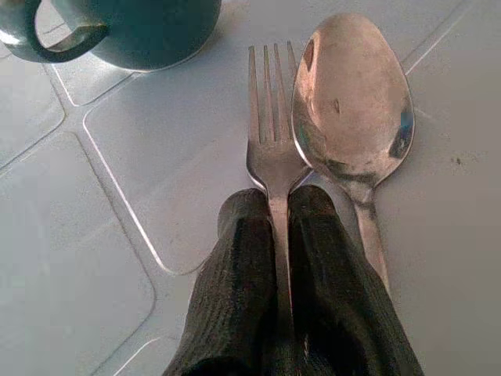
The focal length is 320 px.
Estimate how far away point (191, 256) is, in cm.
10.2
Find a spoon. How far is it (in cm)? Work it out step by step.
Location: (354, 113)
Edge pixels: (299, 152), (407, 152)
Apparent size = 407 - 299 = 108 px
True size ≈ 3.7 cm
Depth = focal length · true size / apparent size = 320 · 3.7 / 108 = 11.0 cm
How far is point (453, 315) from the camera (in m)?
0.08
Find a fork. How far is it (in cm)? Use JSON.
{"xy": [275, 164], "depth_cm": 11.0}
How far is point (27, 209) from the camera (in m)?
0.12
